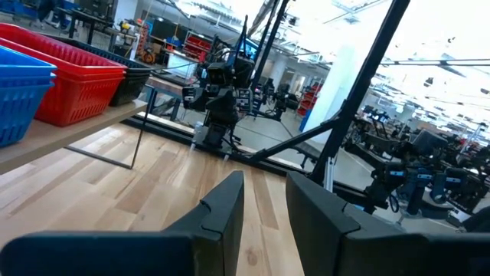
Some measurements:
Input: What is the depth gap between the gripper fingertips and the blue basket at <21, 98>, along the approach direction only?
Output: 3.6 inches
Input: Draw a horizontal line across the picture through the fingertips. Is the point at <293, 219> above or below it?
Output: Below
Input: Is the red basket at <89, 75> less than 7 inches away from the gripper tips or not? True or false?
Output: False
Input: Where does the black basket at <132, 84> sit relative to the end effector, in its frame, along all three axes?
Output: Left by 7.9 inches, up by 0.1 inches and forward by 12.6 inches
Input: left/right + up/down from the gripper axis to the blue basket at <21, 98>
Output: Left by 7.3 inches and up by 0.8 inches
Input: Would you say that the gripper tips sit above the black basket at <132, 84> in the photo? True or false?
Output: False
